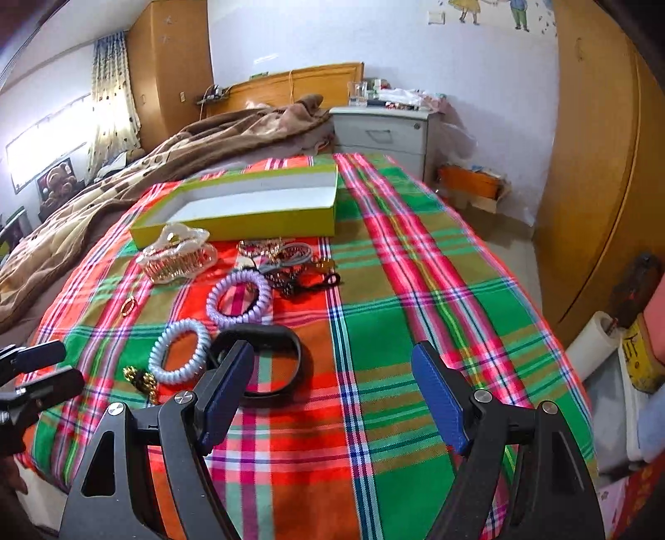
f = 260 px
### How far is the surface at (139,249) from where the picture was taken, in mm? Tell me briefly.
Looking through the camera, the surface at (139,249) is about 279 mm away.

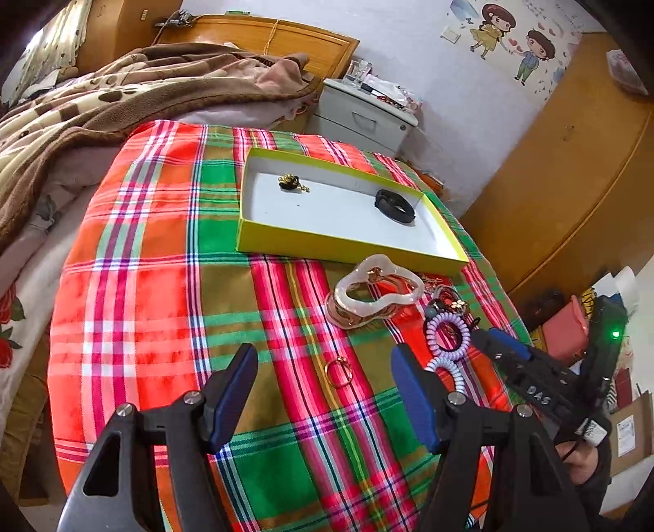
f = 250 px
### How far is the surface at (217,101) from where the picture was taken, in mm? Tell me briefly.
Looking through the camera, the surface at (217,101) is about 447 mm away.

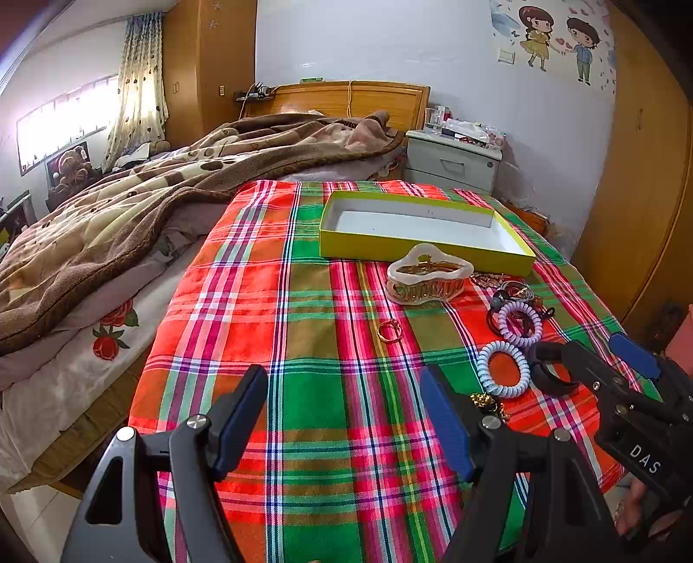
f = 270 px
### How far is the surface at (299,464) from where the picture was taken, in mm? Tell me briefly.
Looking through the camera, the surface at (299,464) is about 138 mm away.

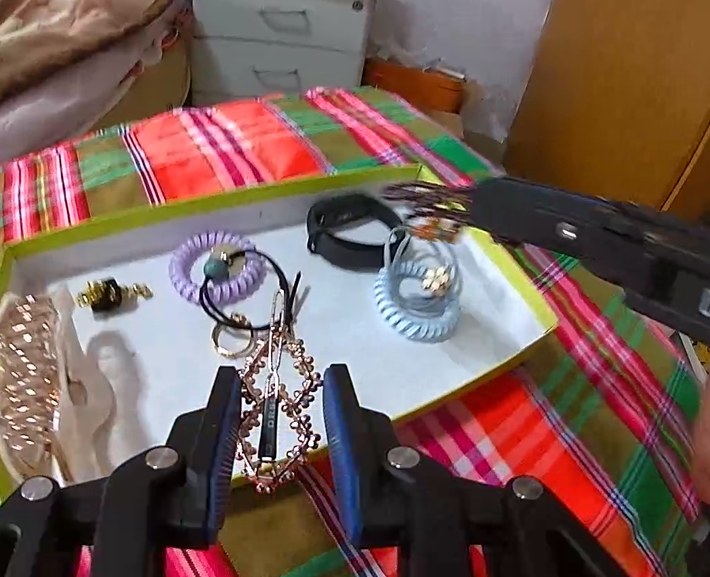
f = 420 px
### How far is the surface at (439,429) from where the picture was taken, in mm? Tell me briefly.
Looking through the camera, the surface at (439,429) is about 199 mm away.

